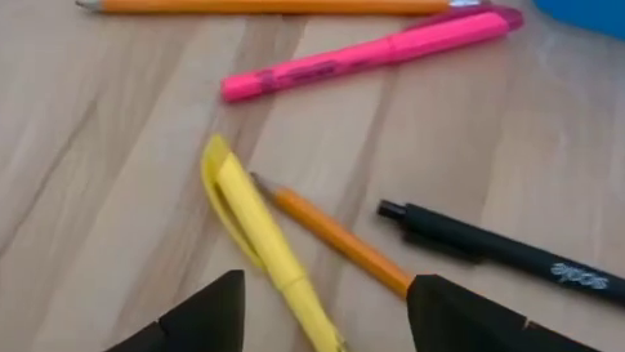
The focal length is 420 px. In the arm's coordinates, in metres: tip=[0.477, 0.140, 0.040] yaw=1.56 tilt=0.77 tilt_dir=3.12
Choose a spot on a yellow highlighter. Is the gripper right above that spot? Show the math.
Yellow highlighter: at (282, 270)
Going straight down, the gripper lands at: (315, 310)
Offset right in the picture ≈ -0.011 m
Offset up in the picture ≈ 0.013 m
Picture right, in the arm's axes = (cos(yaw), sin(yaw)) = (cos(1.56), sin(1.56)) = (0.011, 1.000)
Picture up, in the arm's axes = (-sin(yaw), cos(yaw)) = (-1.000, 0.011)
Move = offset right × picture right + offset up × picture up = -0.011 × (0.011, 1.000) + 0.013 × (-1.000, 0.011) = (-0.013, -0.011) m
Goal = tip + move = (0.477, 0.140) + (-0.013, -0.011) = (0.464, 0.129) m
Length of the move = √((-0.013)² + (-0.011)²) = 0.017 m
Lined up (within 0.02 m)? 0.017 < 0.02, so yes
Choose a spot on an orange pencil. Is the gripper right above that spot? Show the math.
Orange pencil: at (340, 243)
Going straight down, the gripper lands at: (315, 310)
Offset right in the picture ≈ 0.010 m
Offset up in the picture ≈ 0.024 m
Picture right, in the arm's axes = (cos(yaw), sin(yaw)) = (cos(1.56), sin(1.56)) = (0.011, 1.000)
Picture up, in the arm's axes = (-sin(yaw), cos(yaw)) = (-1.000, 0.011)
Move = offset right × picture right + offset up × picture up = 0.010 × (0.011, 1.000) + 0.024 × (-1.000, 0.011) = (-0.024, 0.010) m
Goal = tip + move = (0.477, 0.140) + (-0.024, 0.010) = (0.453, 0.150) m
Length of the move = √((-0.024)² + 0.010²) = 0.026 m
Lined up (within 0.02 m)? 0.026 ≥ 0.02, so no
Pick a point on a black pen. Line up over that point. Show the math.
Black pen: at (527, 266)
Going straight down, the gripper lands at: (315, 310)
Offset right in the picture ≈ 0.077 m
Offset up in the picture ≈ 0.017 m
Picture right, in the arm's axes = (cos(yaw), sin(yaw)) = (cos(1.56), sin(1.56)) = (0.011, 1.000)
Picture up, in the arm's axes = (-sin(yaw), cos(yaw)) = (-1.000, 0.011)
Move = offset right × picture right + offset up × picture up = 0.077 × (0.011, 1.000) + 0.017 × (-1.000, 0.011) = (-0.016, 0.077) m
Goal = tip + move = (0.477, 0.140) + (-0.016, 0.077) = (0.461, 0.217) m
Length of the move = √((-0.016)² + 0.077²) = 0.079 m
Lined up before the move (within 0.02 m)? 0.079 ≥ 0.02, so no
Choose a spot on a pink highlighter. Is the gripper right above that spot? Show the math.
Pink highlighter: at (371, 54)
Going straight down, the gripper lands at: (315, 310)
Offset right in the picture ≈ 0.027 m
Offset up in the picture ≈ 0.107 m
Picture right, in the arm's axes = (cos(yaw), sin(yaw)) = (cos(1.56), sin(1.56)) = (0.011, 1.000)
Picture up, in the arm's axes = (-sin(yaw), cos(yaw)) = (-1.000, 0.011)
Move = offset right × picture right + offset up × picture up = 0.027 × (0.011, 1.000) + 0.107 × (-1.000, 0.011) = (-0.107, 0.028) m
Goal = tip + move = (0.477, 0.140) + (-0.107, 0.028) = (0.370, 0.168) m
Length of the move = √((-0.107)² + 0.028²) = 0.111 m
Lined up (within 0.02 m)? 0.111 ≥ 0.02, so no
